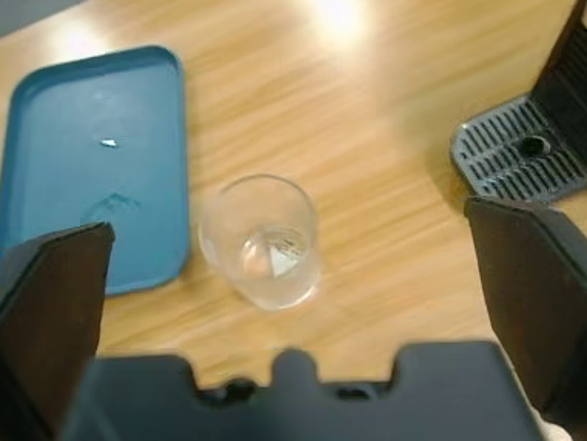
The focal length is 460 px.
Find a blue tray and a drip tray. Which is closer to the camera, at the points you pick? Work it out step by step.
Blue tray: at (63, 179), depth ≈ 40.5 cm
Drip tray: at (512, 156), depth ≈ 32.4 cm
Comparison: 32.4 < 40.5
Closer: drip tray
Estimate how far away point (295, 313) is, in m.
0.34
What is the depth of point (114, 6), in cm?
47.0
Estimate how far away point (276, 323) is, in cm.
33.5
